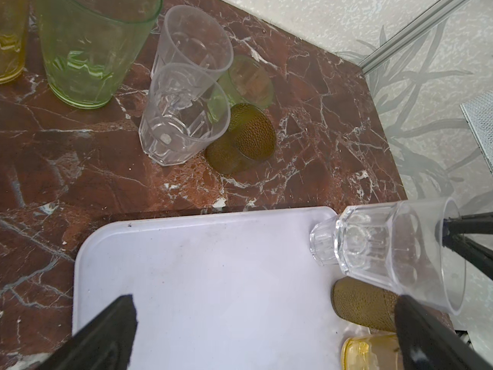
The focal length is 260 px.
Operator: What's the remaining forward stroke to the marble @ (23, 171)?
Robot: 146 millimeters.
Operator: How far must I translate sideways so my jaws align with the tray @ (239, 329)?
Robot: 30 millimeters left.
Operator: Would the gripper still be short of the tray after advancing 300 millimeters in the direction it points? Write 1 for yes and 0 for no.
Robot: 0
Operator: Side of the marble @ (23, 171) with respect to the end effector: left or right?
Robot: Left.
